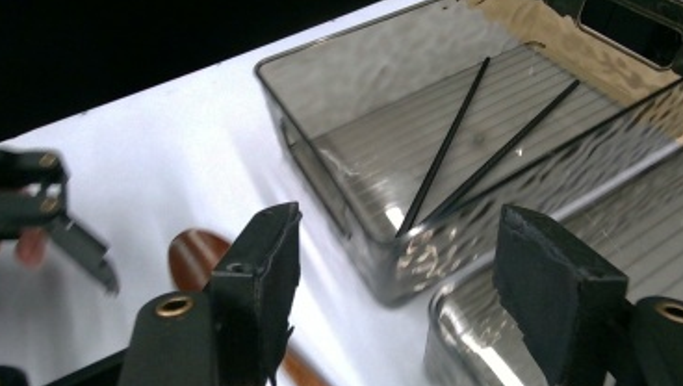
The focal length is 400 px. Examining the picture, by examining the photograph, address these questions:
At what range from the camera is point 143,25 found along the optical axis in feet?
1.628

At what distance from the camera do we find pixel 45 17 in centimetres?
44.5

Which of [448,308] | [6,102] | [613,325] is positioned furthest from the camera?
[6,102]

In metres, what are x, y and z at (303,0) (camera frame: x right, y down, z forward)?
(-0.051, -0.263, 0.559)

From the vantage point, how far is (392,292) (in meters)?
0.211

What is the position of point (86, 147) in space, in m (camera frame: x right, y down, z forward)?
(-0.213, -0.038, 0.346)

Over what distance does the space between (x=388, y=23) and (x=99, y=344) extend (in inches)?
10.87

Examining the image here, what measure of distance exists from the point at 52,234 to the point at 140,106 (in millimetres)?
216

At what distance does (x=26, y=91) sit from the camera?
18.85 inches

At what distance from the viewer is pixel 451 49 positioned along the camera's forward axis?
326mm

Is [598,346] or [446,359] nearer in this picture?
[598,346]

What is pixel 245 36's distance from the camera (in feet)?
1.835

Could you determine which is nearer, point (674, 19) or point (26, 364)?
point (26, 364)

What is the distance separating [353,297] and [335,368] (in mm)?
41

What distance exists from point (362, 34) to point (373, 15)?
166mm

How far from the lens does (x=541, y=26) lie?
349 millimetres

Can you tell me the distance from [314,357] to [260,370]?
15.6cm

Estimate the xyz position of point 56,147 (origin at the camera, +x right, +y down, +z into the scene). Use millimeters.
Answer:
(-240, -38, 349)

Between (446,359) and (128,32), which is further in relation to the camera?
(128,32)

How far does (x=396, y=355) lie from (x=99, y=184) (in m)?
0.258

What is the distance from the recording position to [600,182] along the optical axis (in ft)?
0.835

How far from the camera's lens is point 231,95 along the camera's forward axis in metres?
0.368

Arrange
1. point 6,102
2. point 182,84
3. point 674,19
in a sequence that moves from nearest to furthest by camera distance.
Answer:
point 674,19
point 182,84
point 6,102
